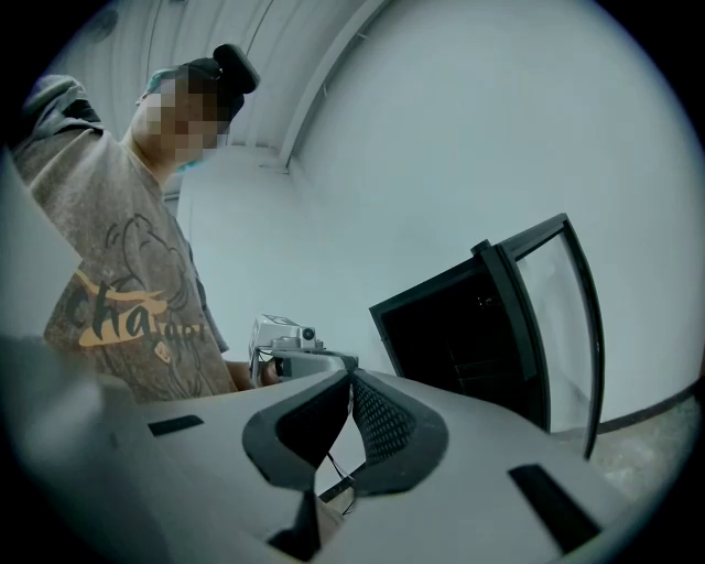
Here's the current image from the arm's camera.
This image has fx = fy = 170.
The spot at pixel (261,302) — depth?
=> Roughly 36.7 inches
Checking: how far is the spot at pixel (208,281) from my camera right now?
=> Roughly 31.2 inches
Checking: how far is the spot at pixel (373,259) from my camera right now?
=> Roughly 37.0 inches
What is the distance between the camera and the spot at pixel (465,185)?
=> Roughly 21.0 inches
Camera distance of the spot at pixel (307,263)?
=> Roughly 46.9 inches
